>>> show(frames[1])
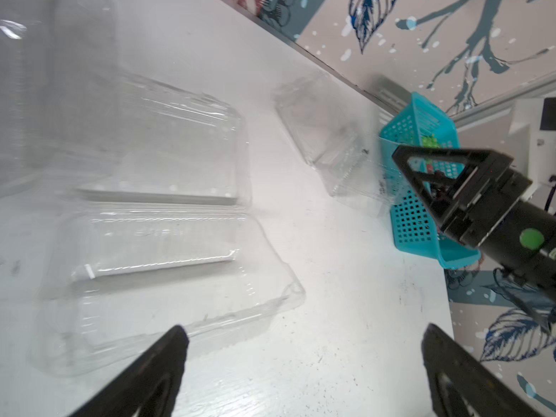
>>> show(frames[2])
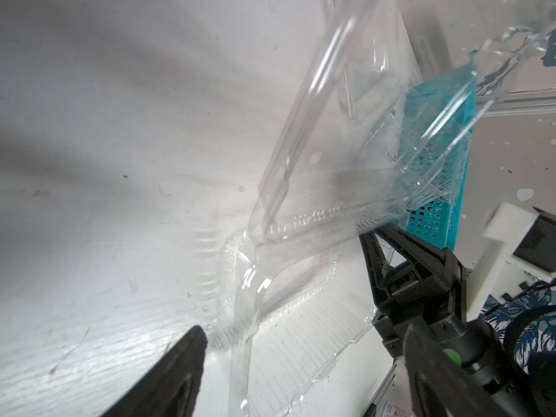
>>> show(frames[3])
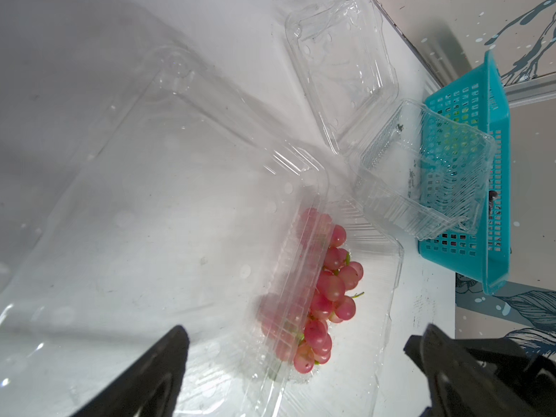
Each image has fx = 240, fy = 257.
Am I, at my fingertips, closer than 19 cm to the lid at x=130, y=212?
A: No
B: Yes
B
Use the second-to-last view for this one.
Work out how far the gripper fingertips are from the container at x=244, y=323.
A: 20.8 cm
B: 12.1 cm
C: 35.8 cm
B
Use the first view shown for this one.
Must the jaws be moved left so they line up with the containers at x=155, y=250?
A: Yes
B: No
A
